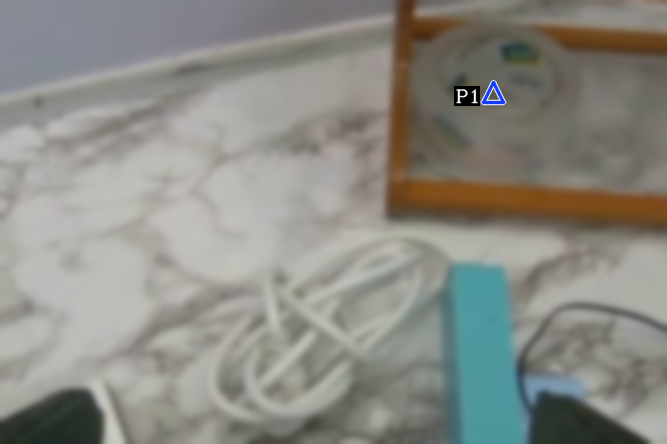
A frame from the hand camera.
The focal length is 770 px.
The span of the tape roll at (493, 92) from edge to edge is 106 millimetres.
